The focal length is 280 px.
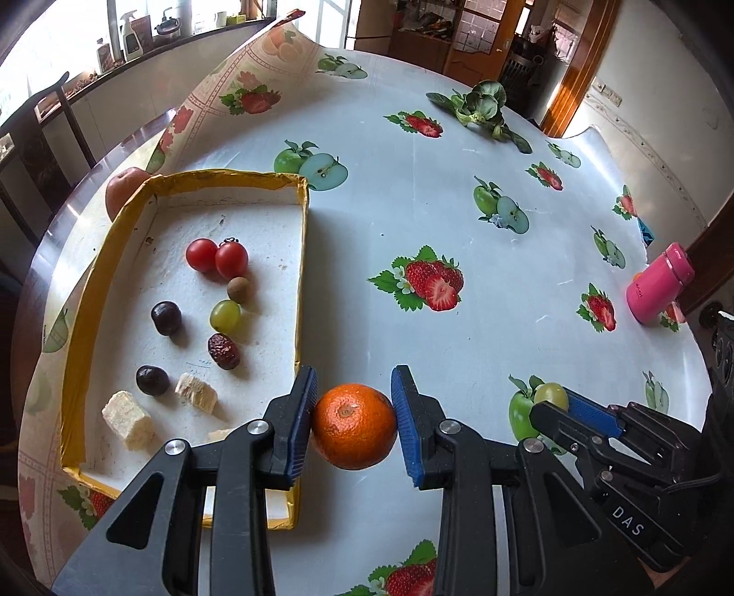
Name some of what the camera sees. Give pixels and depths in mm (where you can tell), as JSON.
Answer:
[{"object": "pink bottle", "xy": [658, 284]}, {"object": "red apple", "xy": [123, 190], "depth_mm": 212}, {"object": "yellow-rimmed white tray", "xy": [302, 274]}, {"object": "red date", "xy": [224, 350], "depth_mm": 185}, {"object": "fruit-print cloth", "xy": [257, 87], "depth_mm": 334}, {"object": "orange mandarin", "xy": [354, 427], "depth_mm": 94}]

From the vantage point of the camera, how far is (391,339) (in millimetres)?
228

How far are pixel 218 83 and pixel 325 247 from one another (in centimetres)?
31.9

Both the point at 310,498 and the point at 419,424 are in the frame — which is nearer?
the point at 419,424

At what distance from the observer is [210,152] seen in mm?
307

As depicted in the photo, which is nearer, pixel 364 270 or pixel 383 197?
pixel 364 270

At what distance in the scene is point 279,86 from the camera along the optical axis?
0.35 meters

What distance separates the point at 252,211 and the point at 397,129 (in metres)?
0.24

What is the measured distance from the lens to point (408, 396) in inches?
3.85

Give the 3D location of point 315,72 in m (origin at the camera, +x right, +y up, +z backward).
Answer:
(-0.064, 0.392, -0.365)

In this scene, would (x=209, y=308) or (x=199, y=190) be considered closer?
(x=209, y=308)

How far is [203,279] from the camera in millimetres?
230

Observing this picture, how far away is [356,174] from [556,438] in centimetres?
32.2

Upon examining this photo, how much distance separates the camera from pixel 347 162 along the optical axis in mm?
318

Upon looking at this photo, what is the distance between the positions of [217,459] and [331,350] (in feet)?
0.50

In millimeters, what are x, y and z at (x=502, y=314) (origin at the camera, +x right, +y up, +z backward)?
(148, -14, -253)

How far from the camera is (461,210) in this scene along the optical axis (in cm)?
31.5

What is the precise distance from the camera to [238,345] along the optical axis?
0.678 ft
